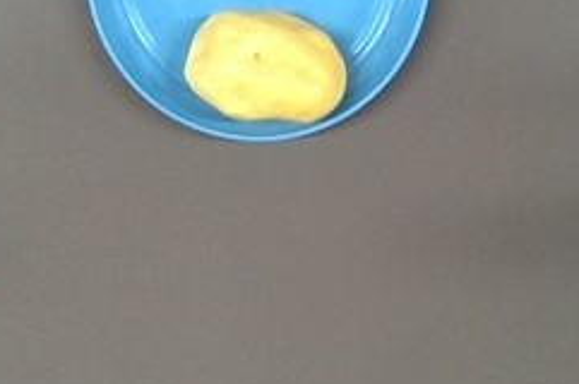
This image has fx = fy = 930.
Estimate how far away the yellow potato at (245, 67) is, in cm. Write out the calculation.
Physical size ≈ 9.1 cm
Endpoints: (186, 67), (344, 67)
Size in the image = 344 - 186 = 158 px
Depth = focal length × physical size / size in the image = 930 × 9.1 / 158 = 53.6 cm
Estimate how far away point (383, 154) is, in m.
0.578
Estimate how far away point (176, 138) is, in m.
0.587
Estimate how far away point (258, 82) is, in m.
0.527
